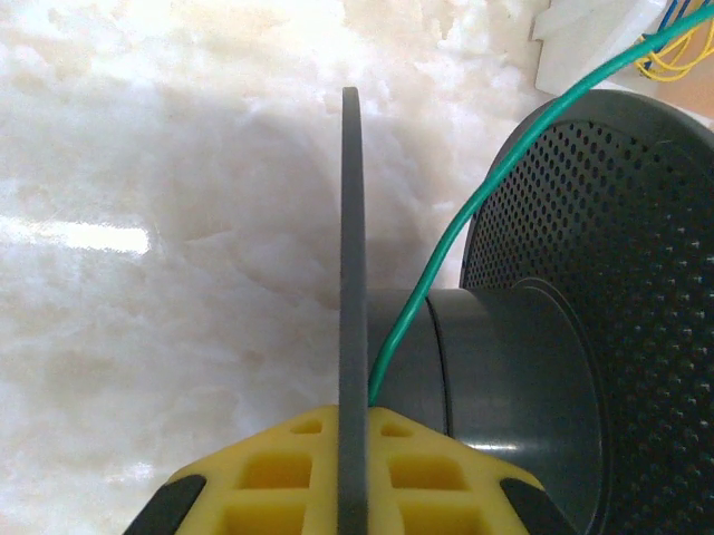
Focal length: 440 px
In this image, the depth of the point at x=25, y=515 is roughly 20.6 cm.
The distance of the point at x=661, y=436 from the point at x=318, y=435 is about 7.6 cm.
The distance from the camera to the point at x=346, y=373 comes out to 6.1 cm.
Relative to the camera, the point at x=318, y=435 sits at a depth of 7.8 cm.
Subtracting the depth of the point at x=661, y=436 from that of the point at x=176, y=450 gives 13.1 cm.
The picture puts the point at x=278, y=250 at a depth of 22.8 cm.
The distance from the camera to the point at x=44, y=173 is 19.0 cm.
